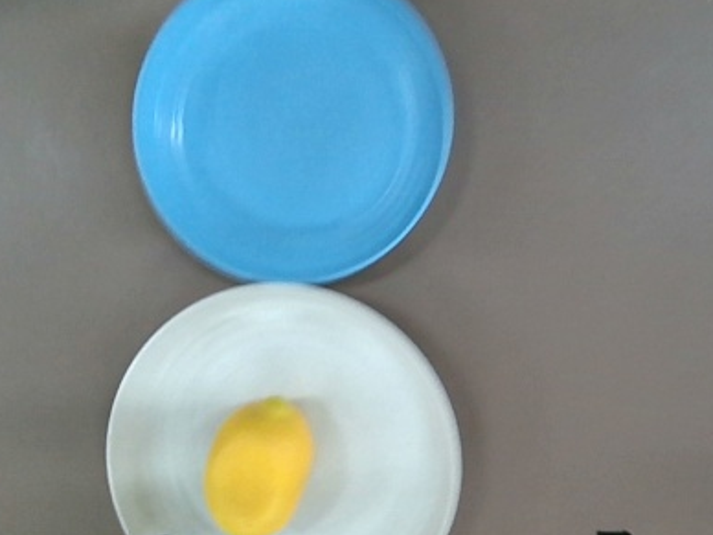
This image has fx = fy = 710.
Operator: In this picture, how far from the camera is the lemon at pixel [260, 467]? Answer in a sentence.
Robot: I'd estimate 415 mm.
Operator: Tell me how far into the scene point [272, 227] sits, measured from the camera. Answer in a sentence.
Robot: It's about 455 mm away.
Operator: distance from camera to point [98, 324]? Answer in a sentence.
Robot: It's roughly 489 mm from the lens.
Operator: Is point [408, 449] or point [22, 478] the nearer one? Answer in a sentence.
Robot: Point [408, 449] is the nearer one.
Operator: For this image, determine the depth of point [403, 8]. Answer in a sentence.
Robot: The depth is 423 mm.
